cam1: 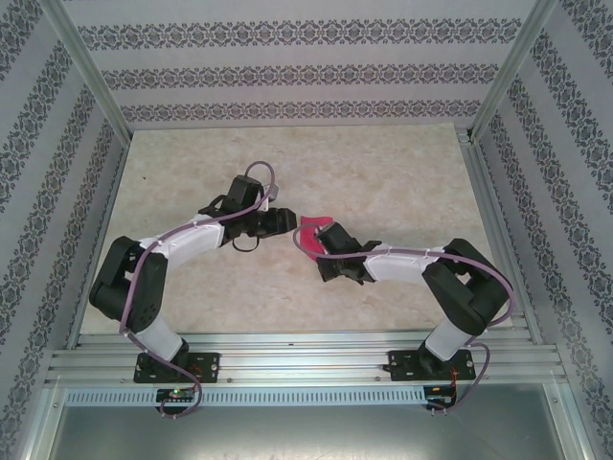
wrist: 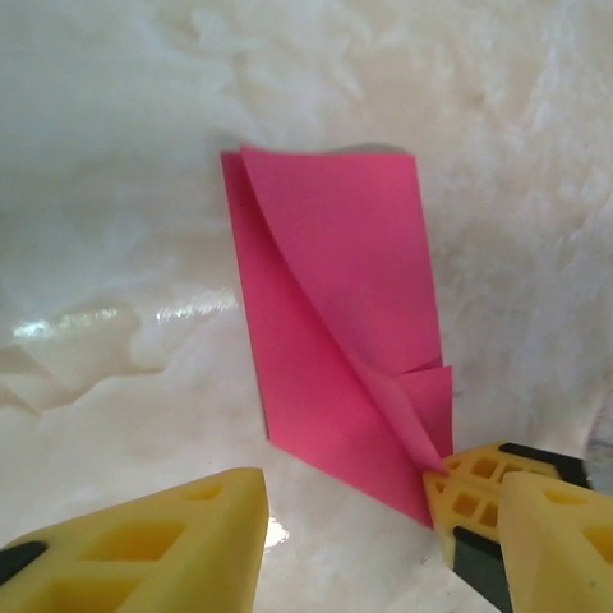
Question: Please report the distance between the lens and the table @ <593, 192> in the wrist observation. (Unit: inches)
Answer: 13 inches

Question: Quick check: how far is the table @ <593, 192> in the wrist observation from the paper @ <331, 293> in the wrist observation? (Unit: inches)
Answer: 9 inches

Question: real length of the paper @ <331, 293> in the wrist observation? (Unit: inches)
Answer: 6 inches

